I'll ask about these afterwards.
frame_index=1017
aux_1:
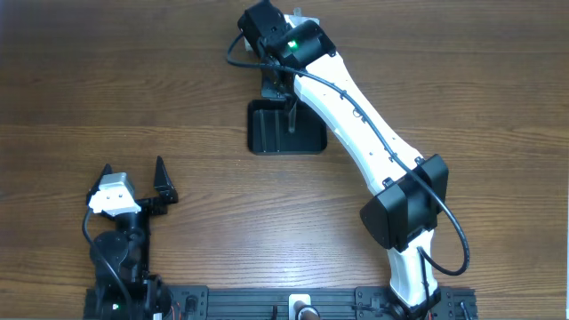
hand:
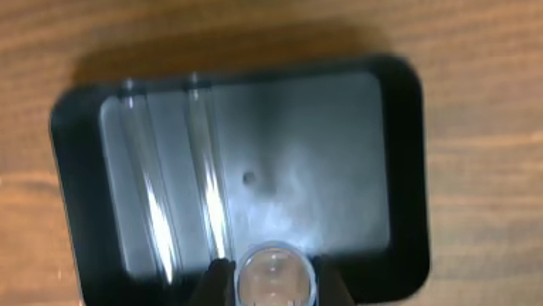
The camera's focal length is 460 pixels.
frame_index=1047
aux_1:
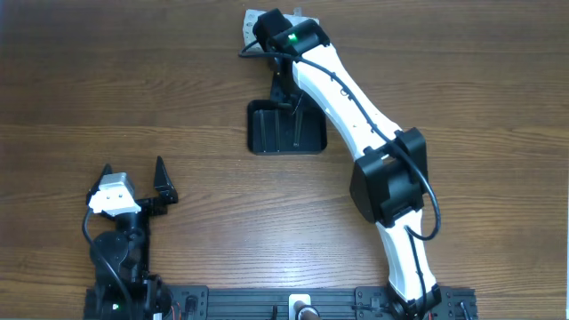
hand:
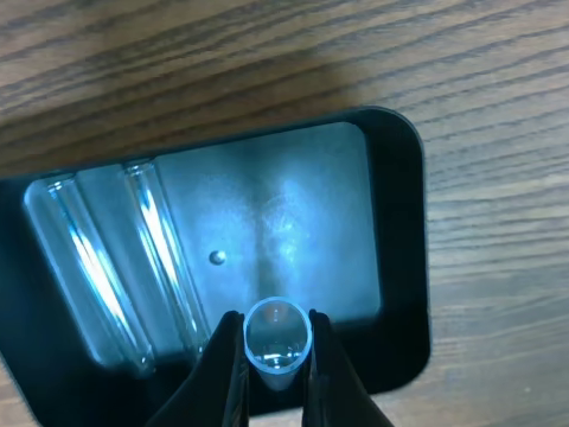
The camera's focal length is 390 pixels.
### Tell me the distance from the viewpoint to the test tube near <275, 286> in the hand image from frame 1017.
about 3.3 inches

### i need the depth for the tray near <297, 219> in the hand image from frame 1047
about 7.5 inches

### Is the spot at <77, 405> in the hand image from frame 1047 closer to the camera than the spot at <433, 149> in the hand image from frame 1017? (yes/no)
yes

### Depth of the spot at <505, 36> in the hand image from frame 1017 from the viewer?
about 10.4 inches

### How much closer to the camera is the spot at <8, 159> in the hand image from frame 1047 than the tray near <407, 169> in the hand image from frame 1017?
3.1 inches

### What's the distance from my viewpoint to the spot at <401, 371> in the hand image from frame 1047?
about 7.2 inches

